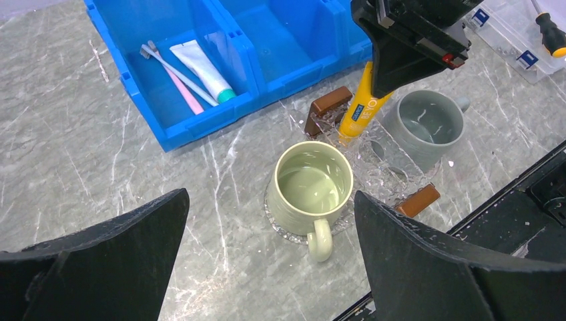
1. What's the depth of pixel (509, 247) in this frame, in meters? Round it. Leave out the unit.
0.40
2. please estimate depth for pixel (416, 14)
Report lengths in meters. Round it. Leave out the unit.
0.19
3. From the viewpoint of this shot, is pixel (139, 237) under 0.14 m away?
Yes.
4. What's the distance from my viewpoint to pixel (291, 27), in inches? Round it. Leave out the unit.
21
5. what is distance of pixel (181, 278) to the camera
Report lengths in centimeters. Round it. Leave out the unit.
36
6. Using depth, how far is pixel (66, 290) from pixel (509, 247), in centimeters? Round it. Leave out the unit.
50
